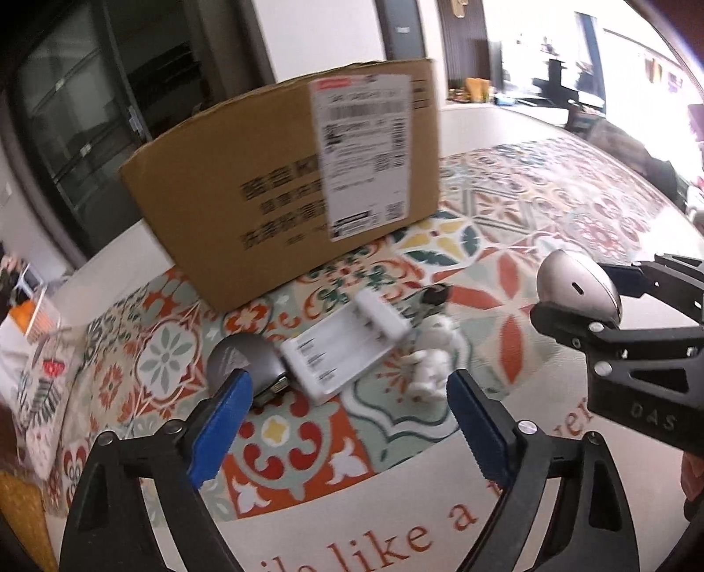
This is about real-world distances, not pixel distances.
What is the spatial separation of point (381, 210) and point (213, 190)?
5.35 inches

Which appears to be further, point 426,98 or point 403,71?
point 426,98

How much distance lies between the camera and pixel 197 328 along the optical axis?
22.3 centimetres

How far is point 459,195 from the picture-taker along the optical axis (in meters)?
0.28

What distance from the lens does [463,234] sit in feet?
0.77

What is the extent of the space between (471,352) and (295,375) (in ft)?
0.38

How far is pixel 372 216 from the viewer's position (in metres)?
0.22

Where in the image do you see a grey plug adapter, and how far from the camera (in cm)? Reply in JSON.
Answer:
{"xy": [246, 357], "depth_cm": 16.1}

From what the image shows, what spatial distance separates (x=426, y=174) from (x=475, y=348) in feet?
0.50

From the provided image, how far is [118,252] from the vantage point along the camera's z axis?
0.40 metres

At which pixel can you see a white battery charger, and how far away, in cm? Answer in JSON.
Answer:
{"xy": [347, 348], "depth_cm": 17.8}

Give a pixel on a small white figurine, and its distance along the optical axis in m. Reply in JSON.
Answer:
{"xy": [433, 357], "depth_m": 0.145}

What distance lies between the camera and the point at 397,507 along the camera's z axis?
0.12m

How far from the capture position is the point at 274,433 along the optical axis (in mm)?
154

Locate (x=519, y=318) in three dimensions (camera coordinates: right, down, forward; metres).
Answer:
(0.126, 0.014, 0.171)

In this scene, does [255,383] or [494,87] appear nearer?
[255,383]

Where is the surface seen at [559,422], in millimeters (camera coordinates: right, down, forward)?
(133, 78, 119)

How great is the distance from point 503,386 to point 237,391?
0.495 feet

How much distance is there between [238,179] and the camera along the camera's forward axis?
15.0 cm

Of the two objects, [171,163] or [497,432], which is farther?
[171,163]
